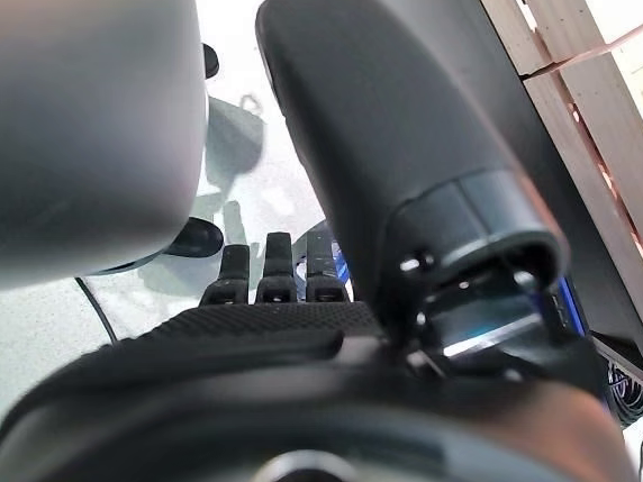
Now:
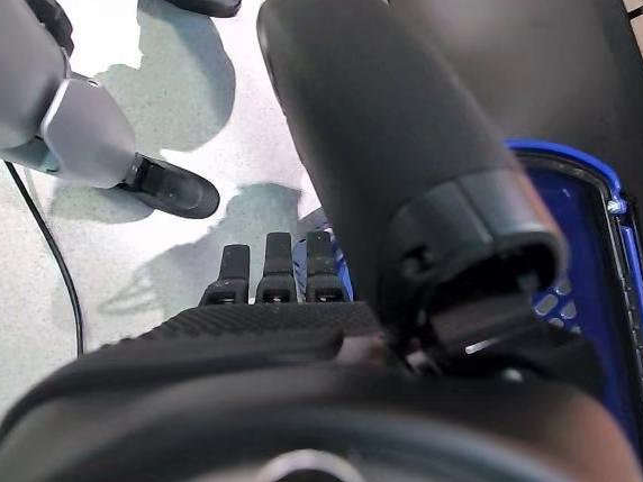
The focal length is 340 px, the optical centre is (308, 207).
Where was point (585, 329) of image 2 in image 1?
hidden
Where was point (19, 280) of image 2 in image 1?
[66, 328]
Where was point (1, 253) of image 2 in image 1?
[48, 308]
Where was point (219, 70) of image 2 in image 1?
[207, 127]
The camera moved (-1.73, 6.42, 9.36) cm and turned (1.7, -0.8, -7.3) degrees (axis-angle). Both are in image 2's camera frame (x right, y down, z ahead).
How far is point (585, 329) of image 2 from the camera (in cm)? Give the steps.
In image 1: hidden, so can't triangulate
Depth by eye ≈ 36.0 cm
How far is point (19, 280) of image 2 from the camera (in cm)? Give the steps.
In image 1: (66, 328)
Lens distortion: small
Without the rotation = (66, 328) rotated by (-1.7, 0.8, 7.3) degrees = (57, 307)
Parallax in x = 57 - 19 = 38 px
Pixels from centre = 57 - 308 = -251 px
Depth = (focal length · move right - pixels from centre · move ahead) / parallax = (340 · (-1.73) - (-251) · 9.36) / 38 = (-588.2 - (-2349.36)) / 38 = 1761.16 / 38 = 46.3 cm
